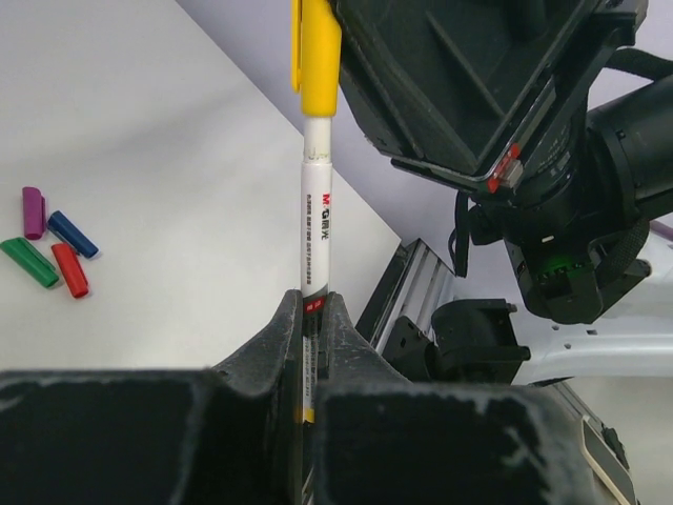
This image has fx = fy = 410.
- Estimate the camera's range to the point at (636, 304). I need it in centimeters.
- roughly 29.3 cm
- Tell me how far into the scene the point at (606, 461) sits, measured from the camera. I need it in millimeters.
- roughly 663 mm
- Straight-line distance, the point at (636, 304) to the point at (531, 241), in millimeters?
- roughly 110 mm
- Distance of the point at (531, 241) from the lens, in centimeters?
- roughly 25.7 cm
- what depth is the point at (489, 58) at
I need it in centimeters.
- roughly 14.4 cm
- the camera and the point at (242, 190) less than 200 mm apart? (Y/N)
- N
